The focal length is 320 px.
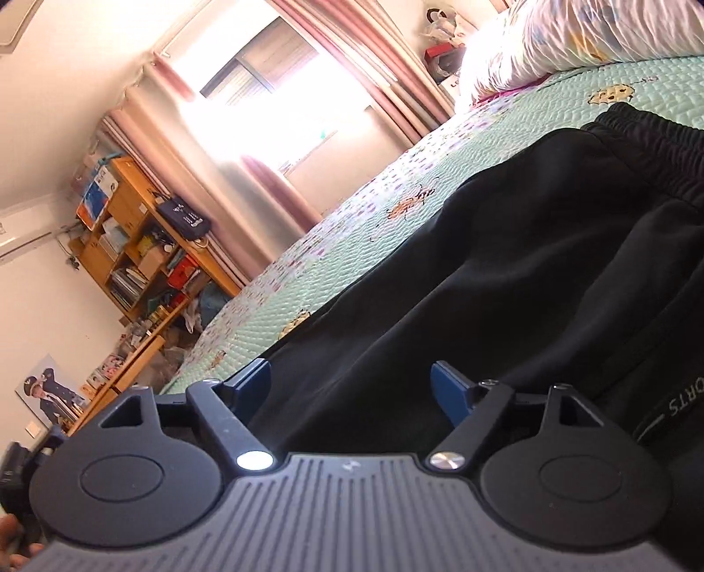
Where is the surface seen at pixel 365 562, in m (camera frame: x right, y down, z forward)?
(0.002, 0.038, 0.034)

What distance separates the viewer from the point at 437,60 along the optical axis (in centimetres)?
169.1

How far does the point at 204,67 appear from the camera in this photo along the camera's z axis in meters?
2.254

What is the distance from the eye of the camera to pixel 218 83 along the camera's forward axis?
8.481ft

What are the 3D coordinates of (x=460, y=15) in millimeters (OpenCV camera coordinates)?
(718, -1805, 1520)

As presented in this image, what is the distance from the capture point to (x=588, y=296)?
0.390 ft

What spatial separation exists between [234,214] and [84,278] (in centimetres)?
151.3

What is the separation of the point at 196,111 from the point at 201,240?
0.981 metres

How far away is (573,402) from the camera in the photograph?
0.069 metres

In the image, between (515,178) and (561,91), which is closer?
(515,178)

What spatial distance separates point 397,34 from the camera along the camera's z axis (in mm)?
1734

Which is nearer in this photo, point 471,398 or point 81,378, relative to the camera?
point 471,398

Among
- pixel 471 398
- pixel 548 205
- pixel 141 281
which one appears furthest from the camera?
pixel 141 281

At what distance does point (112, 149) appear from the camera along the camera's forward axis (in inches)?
81.05

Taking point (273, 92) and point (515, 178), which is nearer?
point (515, 178)

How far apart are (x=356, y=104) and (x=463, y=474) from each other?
8.109 feet

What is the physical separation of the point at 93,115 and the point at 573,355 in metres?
3.139

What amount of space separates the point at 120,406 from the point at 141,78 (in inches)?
118.17

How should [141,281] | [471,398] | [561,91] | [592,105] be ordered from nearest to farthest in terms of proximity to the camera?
[471,398] < [592,105] < [561,91] < [141,281]

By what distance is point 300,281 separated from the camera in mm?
646

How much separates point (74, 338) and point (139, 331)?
546 millimetres

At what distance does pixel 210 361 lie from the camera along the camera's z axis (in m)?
0.733

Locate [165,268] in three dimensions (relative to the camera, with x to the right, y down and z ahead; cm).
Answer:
(-136.0, -14.9, 213.7)
